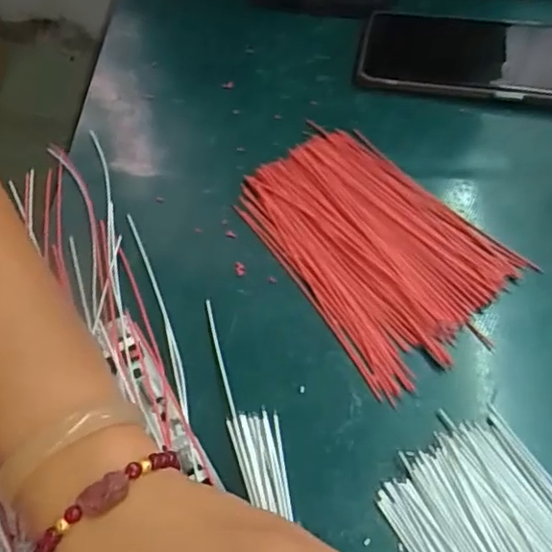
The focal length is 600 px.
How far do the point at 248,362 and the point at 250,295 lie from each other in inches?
1.59

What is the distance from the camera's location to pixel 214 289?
1.081ft

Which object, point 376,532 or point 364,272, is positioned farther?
point 364,272

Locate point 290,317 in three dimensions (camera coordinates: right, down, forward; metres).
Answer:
(0.008, 0.022, 0.320)

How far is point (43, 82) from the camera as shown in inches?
58.23

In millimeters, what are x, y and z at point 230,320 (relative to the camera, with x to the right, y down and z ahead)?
(-24, 24, 320)

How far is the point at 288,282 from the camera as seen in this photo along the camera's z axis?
33.0cm

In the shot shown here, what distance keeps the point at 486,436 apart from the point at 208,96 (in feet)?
0.91

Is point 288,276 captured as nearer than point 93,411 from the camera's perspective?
No

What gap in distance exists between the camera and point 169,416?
28.5 centimetres

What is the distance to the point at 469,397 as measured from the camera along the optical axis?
293mm

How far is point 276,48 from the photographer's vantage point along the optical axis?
1.446 feet

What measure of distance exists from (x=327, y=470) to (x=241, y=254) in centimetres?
12.8

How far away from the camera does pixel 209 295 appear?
1.076 feet

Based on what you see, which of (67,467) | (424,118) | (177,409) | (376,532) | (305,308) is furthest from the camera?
(424,118)

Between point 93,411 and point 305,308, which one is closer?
point 93,411

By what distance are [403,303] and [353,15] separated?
0.25 meters

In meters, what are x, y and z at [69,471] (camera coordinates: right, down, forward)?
(-0.076, 0.072, 0.218)

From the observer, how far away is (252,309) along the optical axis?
323mm

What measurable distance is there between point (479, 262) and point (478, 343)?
47 millimetres

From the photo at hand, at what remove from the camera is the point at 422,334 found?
0.31 meters

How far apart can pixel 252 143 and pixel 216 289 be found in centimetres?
11.0

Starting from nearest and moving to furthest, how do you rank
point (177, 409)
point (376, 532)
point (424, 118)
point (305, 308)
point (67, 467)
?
point (67, 467) < point (376, 532) < point (177, 409) < point (305, 308) < point (424, 118)
